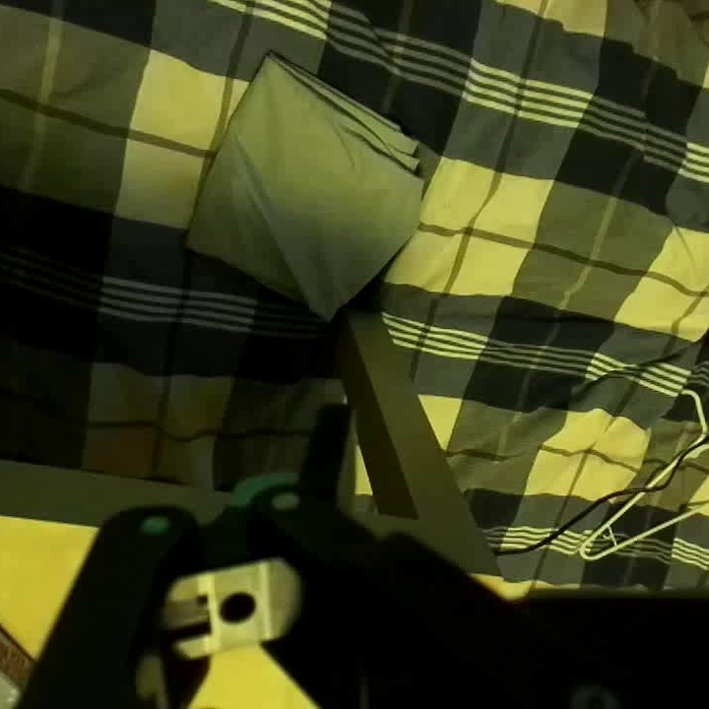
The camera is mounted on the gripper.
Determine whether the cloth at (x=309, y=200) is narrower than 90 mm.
no
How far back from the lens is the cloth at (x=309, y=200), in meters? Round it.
Maybe 0.72 m.
